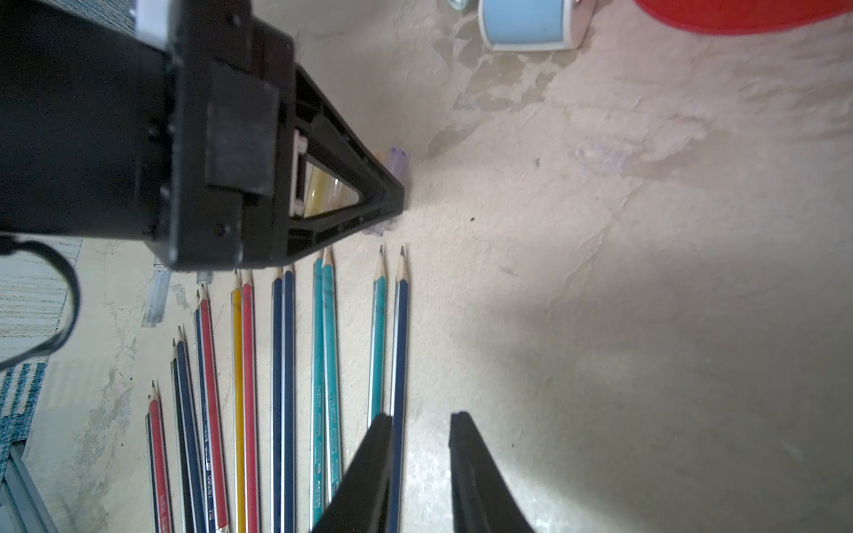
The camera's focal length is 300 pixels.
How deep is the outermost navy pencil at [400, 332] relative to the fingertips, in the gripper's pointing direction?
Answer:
Along the gripper's pointing direction, the outermost navy pencil at [400, 332] lies ahead of the fingertips by 0.066 meters.
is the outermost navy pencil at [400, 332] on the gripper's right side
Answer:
No.
